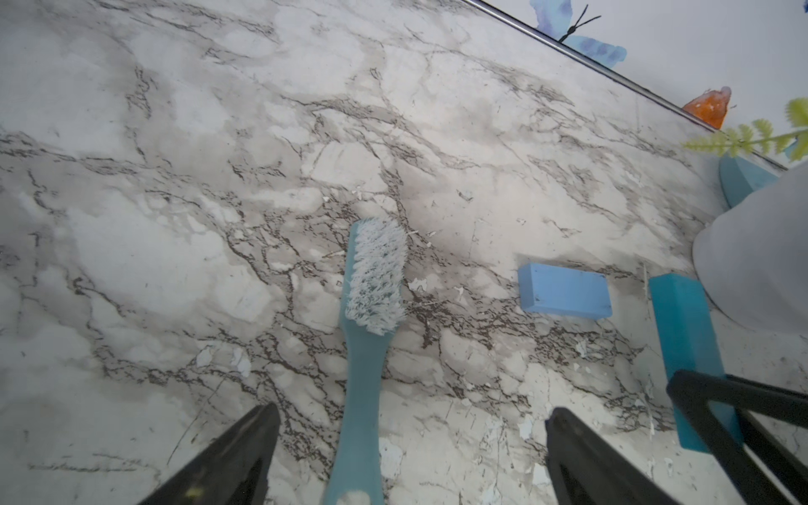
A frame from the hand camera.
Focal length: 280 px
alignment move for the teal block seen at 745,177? 33.7 cm to the right; 2.7 cm up
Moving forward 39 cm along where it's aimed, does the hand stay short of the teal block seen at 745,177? nope
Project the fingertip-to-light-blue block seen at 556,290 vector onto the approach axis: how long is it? 9.9 cm
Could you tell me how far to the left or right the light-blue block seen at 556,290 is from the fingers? 10.0 cm to the right
